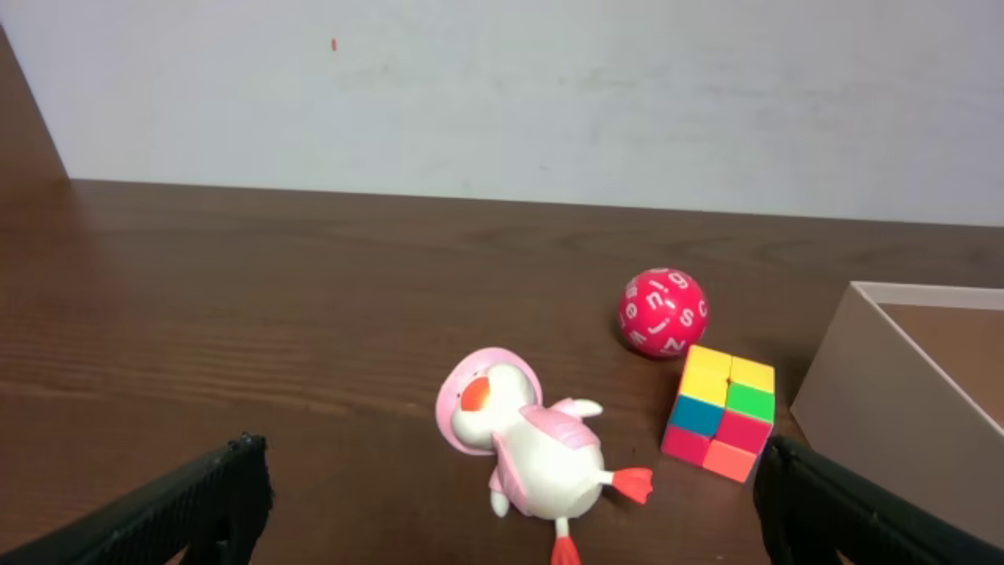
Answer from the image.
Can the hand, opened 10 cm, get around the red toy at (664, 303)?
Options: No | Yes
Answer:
Yes
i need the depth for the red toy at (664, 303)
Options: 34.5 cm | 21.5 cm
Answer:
34.5 cm
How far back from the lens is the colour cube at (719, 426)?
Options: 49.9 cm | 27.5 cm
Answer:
27.5 cm
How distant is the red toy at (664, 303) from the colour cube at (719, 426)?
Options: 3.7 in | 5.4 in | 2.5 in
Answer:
3.7 in
